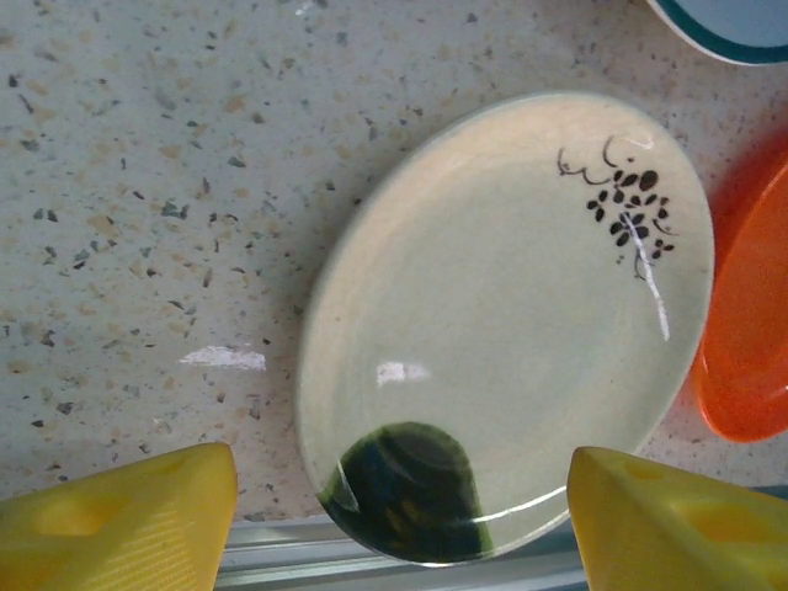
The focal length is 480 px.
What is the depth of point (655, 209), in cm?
16.1
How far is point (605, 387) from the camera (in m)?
0.191
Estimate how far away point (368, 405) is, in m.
0.148
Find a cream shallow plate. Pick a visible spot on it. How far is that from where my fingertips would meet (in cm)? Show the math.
Where the fingertips would meet: at (400, 471), depth ~ 9.3 cm
Cream shallow plate: at (505, 320), depth ~ 16.0 cm
Forward = object depth - fingertip depth = 16.0 - 9.3 = 6.7 cm
Right of the fingertips ~ 3.6 cm
Down from the fingertips ~ -2.6 cm
Straight-line distance = sqrt(forward**2 + right**2 + down**2) = sqrt(6.7**2 + 3.6**2 + (-2.6)**2) = 8.0 cm
